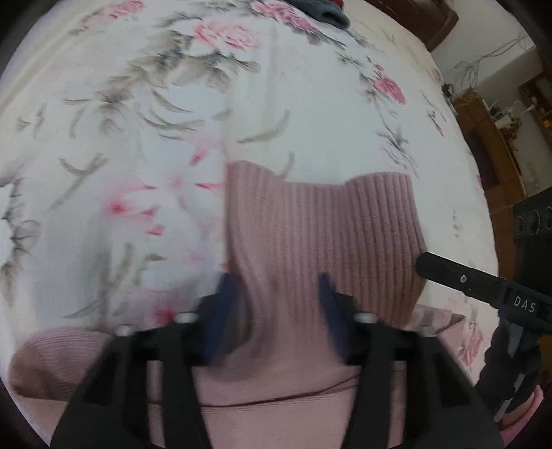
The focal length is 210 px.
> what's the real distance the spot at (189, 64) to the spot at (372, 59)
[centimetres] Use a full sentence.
Measured point to point, the spot at (189, 64) and the spot at (372, 59) are 40.2 centimetres apart.
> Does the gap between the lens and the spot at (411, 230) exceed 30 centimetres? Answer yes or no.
No.
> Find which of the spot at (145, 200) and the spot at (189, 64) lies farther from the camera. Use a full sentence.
Out of the spot at (145, 200) and the spot at (189, 64), the one further from the camera is the spot at (189, 64).
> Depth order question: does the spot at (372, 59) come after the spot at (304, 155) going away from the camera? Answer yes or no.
Yes.
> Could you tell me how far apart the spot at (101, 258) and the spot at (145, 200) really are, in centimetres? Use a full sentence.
The 3D distance between the spot at (101, 258) and the spot at (145, 200) comes to 5.0 centimetres.
